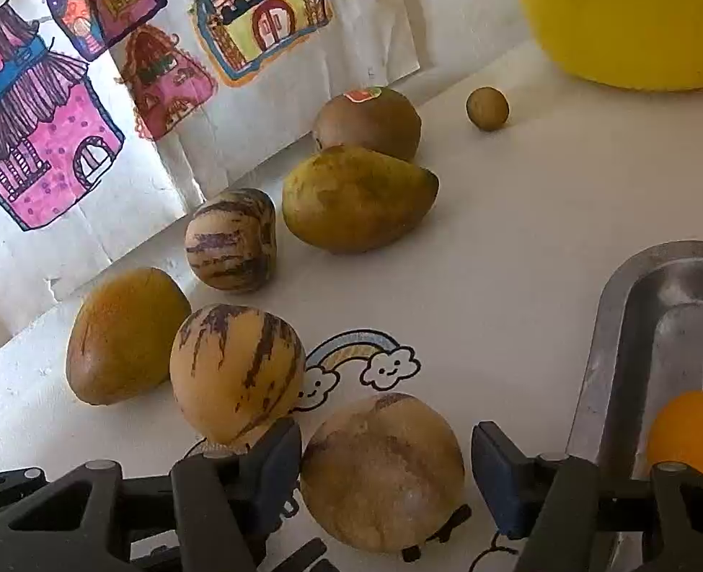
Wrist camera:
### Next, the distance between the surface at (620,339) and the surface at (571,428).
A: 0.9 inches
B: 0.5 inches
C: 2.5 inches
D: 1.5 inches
D

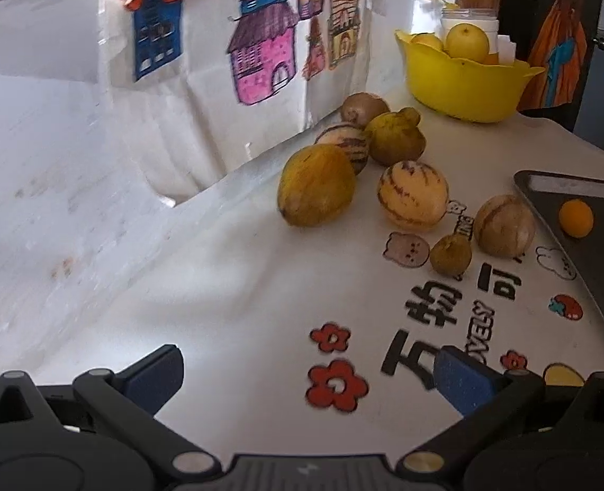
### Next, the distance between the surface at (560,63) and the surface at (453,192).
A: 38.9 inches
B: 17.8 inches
A

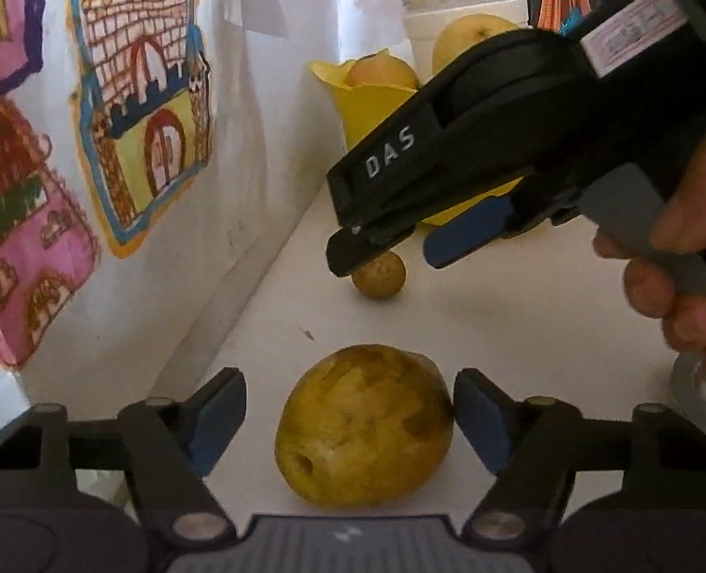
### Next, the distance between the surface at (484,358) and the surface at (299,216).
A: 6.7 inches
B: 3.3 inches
A

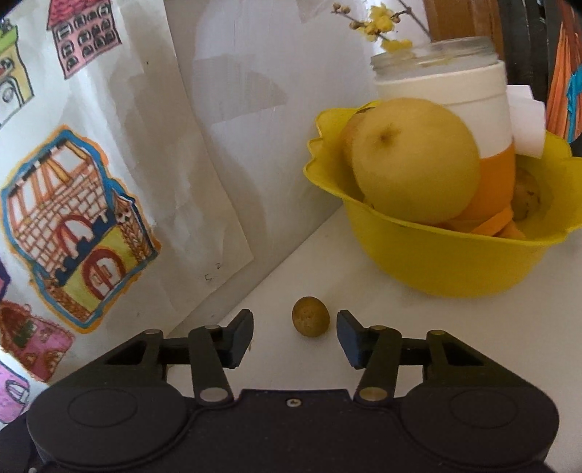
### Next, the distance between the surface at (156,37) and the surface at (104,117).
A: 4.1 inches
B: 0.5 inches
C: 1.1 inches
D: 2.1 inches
D

